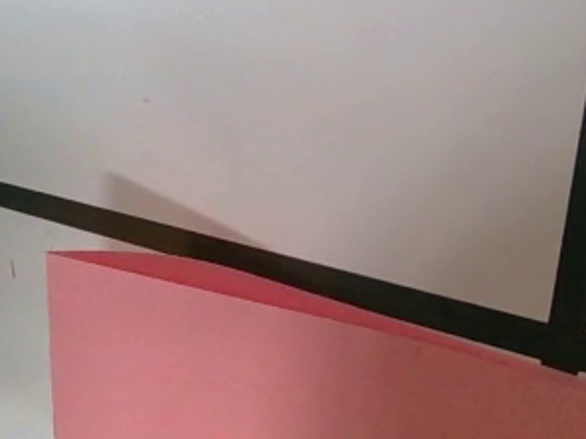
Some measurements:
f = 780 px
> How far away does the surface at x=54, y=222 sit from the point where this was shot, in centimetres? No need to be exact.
12 centimetres
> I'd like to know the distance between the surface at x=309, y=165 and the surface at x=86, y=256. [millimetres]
40 millimetres
